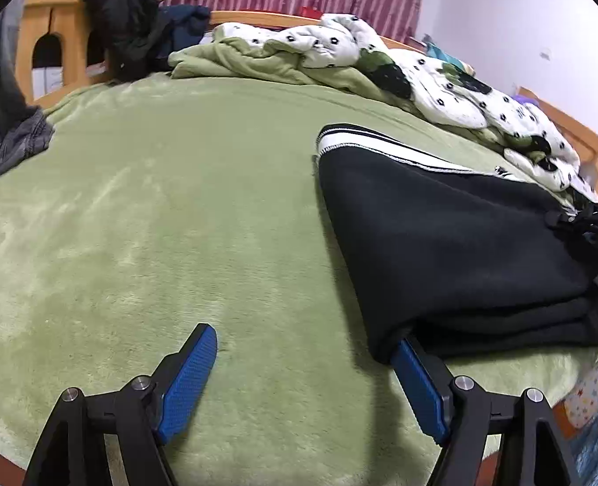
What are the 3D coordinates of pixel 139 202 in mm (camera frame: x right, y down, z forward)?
(-123, -32, 182)

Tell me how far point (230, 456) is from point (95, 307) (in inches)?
3.89

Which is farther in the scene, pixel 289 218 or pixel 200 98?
pixel 200 98

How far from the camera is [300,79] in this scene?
2.314 ft

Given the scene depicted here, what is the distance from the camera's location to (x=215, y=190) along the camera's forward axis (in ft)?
0.679

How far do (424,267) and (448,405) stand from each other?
0.071 metres

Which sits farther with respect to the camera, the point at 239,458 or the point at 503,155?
the point at 503,155

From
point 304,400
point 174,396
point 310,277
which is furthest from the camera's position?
point 310,277

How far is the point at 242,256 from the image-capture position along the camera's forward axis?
0.157 m

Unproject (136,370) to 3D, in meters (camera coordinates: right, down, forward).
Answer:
(-0.071, 0.055, 0.094)

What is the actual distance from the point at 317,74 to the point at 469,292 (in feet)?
2.637

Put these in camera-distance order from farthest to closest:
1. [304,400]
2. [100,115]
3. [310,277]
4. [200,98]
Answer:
[200,98], [100,115], [310,277], [304,400]

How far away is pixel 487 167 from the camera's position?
500 mm

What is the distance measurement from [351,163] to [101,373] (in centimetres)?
21.4

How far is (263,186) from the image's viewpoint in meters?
0.222

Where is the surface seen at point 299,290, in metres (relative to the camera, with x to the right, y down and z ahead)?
(0.000, 0.026, 0.146)

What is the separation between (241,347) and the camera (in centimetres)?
11.5

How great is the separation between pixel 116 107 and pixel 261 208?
1.508ft

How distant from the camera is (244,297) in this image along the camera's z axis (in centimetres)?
13.7

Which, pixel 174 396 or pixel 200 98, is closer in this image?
pixel 174 396

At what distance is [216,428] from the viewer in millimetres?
85

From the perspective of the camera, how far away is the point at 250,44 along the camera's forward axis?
648 mm

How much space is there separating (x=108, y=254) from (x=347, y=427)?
0.161 meters
